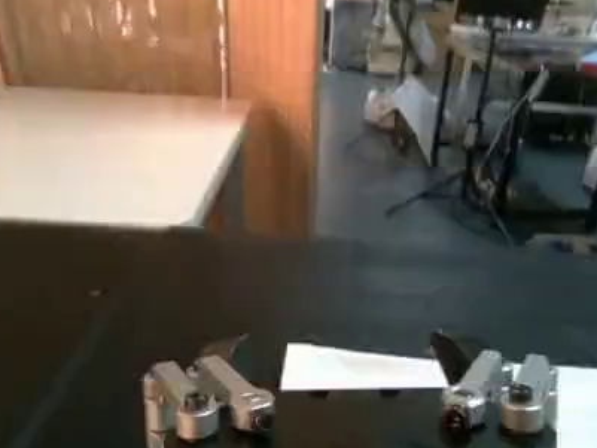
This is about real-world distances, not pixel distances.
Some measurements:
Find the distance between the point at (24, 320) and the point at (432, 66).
359.7 cm
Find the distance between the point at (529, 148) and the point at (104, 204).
344.2 cm
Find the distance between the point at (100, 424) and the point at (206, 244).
21.1 cm
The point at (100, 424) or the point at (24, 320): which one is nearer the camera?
The point at (100, 424)
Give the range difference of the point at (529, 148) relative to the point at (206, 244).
293.0 cm
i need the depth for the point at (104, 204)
54.8 cm
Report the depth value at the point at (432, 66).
353.9 cm
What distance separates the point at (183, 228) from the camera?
49.9 cm
